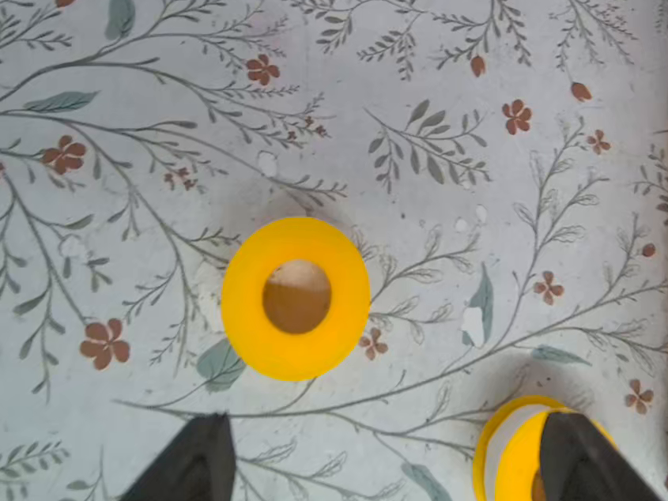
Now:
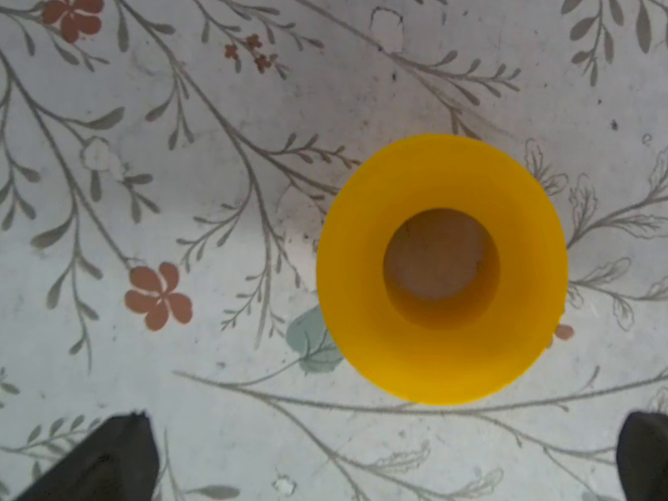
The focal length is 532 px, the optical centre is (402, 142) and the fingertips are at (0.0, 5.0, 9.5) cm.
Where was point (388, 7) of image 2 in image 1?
[268, 150]
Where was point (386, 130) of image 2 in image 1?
[266, 223]
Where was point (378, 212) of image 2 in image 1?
[261, 273]
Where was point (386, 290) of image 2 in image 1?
[269, 326]
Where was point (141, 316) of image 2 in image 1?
[91, 359]
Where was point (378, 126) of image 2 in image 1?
[261, 221]
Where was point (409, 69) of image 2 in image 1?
[281, 186]
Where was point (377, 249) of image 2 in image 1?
[260, 298]
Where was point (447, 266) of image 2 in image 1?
[305, 308]
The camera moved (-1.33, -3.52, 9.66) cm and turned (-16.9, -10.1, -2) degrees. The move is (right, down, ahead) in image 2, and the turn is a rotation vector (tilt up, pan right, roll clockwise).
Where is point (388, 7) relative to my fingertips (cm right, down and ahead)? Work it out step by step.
In image 1: (268, 150)
Lens distortion: small
With the camera's turn undone = (268, 150) rotated by (16.9, 10.1, 2) degrees = (364, -12)
Disparity in x = 364 - 388 = -24 px
Pixels from centre = 364 - 402 = -38 px
Depth = (focal length · move right - pixels from centre · move ahead) / disparity = (532 · (-1.33) - (-38) · 9.66) / (-24) = (-707.56 - (-367.08)) / (-24) = -340.48 / (-24) = 14.2 cm
Right of the camera ≈ -0.4 cm
Down from the camera ≈ -3.4 cm
Offset = (right, down, depth) - fingertips = (-0.4, -3.4, 14.2) - (0.0, 5.0, 9.5) = (-0.4, -8.4, 4.7) cm
Between the fingers? no
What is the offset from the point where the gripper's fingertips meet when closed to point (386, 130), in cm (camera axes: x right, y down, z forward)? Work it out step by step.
In image 1: (266, 223)
Lens distortion: small, but non-square pixels can throw off triangulation
Depth by eye ≈ 14.2 cm
Right of the camera = (x - centre x) · depth / focal length = (386 - 402) · 14.2 / 532 = -0.4 cm
Down from the camera = (y - centre y) · depth / focal length = (130 - 142) · 14.2 / 532 = -0.3 cm
Offset = (right, down, depth) - fingertips = (-0.4, -0.3, 14.2) - (0.0, 5.0, 9.5) = (-0.4, -5.3, 4.7) cm
Between the fingers? no
